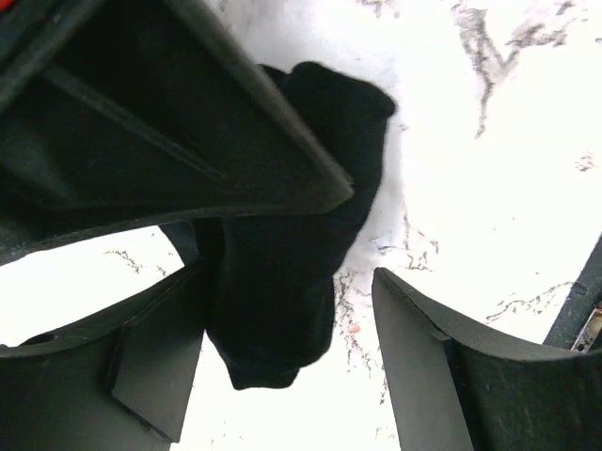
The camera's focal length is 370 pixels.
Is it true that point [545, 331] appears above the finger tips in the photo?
no
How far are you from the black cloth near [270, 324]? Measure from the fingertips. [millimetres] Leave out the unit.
35
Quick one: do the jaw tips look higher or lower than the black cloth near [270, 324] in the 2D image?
higher
